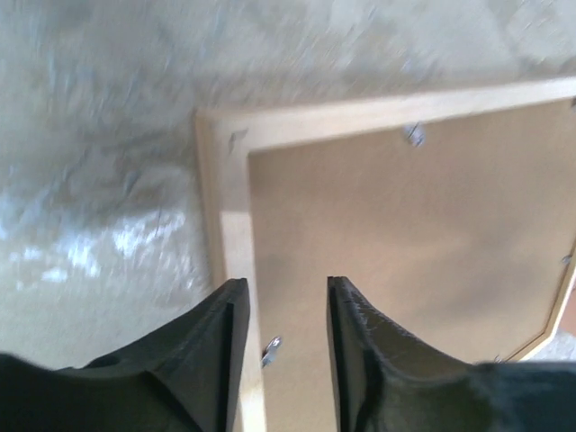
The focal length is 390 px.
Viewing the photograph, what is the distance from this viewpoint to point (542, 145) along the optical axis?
304 mm

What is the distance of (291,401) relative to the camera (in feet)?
0.830

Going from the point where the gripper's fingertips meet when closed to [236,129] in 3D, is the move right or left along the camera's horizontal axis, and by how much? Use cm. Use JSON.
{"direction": "left", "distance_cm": 2.0}

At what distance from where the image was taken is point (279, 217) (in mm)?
193

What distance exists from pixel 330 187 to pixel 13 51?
139 millimetres

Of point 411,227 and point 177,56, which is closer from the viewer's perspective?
point 177,56

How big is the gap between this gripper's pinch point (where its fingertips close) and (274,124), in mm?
64

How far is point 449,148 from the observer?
242mm

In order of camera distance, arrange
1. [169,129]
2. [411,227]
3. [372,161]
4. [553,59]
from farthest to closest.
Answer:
1. [553,59]
2. [411,227]
3. [372,161]
4. [169,129]

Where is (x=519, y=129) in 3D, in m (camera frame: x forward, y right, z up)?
(0.278, 0.173, 0.065)

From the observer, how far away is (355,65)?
19.2cm

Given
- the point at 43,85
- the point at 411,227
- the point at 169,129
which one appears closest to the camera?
the point at 43,85

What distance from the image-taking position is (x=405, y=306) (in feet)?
0.928

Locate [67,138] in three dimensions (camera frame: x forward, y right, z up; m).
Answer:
(0.140, -0.077, 0.027)

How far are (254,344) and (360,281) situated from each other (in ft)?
0.258

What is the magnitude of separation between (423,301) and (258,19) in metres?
0.231

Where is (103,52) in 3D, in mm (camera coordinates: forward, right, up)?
(136, -63, 56)

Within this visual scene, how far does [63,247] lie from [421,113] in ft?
0.587

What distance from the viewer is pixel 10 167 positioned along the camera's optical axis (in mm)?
134

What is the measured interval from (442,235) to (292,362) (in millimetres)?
137

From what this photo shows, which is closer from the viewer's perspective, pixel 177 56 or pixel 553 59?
pixel 177 56

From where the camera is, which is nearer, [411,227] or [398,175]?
[398,175]

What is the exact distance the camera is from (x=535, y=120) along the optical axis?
0.285 metres

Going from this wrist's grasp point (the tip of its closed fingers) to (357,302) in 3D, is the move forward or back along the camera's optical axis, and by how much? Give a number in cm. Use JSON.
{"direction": "back", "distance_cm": 3.7}

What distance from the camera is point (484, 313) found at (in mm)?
362

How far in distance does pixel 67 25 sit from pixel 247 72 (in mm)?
65

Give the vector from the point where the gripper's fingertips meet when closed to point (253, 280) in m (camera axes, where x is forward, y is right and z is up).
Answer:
(0.034, -0.017, -0.004)
